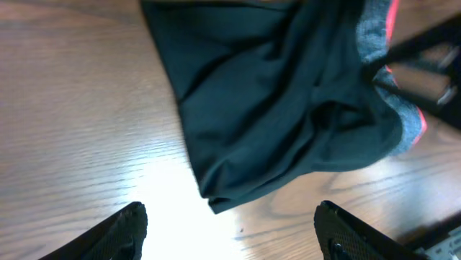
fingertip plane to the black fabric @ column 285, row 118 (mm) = 180
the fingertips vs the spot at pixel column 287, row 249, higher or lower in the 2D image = higher
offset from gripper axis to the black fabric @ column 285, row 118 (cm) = right by 6.2; down by 3.4
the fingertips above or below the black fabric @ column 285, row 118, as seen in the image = below
